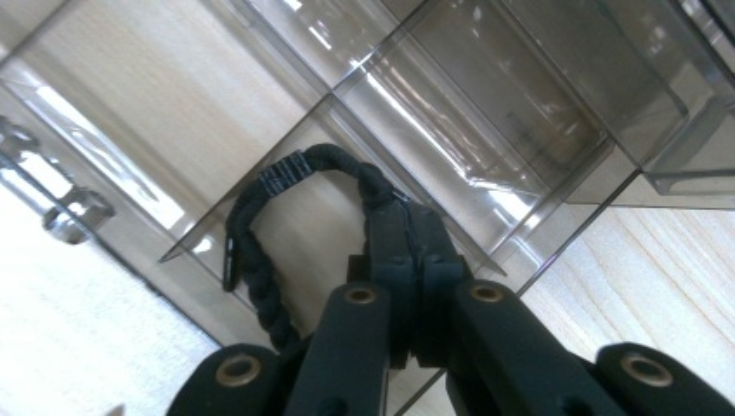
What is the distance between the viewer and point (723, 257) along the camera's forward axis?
0.463 feet

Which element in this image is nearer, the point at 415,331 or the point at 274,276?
the point at 415,331

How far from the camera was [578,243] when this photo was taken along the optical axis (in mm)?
131

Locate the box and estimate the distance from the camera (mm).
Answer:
[522,130], 125 mm

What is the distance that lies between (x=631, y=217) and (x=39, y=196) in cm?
19.0

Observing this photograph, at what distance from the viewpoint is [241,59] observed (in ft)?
0.37

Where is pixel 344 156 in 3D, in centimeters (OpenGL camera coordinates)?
(-0.6, 1.4, -10.4)

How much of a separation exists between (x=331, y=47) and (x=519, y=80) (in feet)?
0.20

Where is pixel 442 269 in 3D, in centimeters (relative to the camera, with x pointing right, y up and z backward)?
(1.5, -1.2, -7.5)

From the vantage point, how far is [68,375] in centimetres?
10.8

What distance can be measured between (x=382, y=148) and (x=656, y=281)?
4.44 inches

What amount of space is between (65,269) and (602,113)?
0.539 feet

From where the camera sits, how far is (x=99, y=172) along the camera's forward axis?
0.11m

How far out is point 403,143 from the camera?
11.9 cm

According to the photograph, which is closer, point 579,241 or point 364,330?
point 364,330

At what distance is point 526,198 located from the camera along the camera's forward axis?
0.414 ft

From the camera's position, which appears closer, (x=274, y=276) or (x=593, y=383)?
(x=593, y=383)

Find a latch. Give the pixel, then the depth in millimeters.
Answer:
(77, 212), 91 millimeters

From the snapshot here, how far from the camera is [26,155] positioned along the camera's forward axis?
0.09m
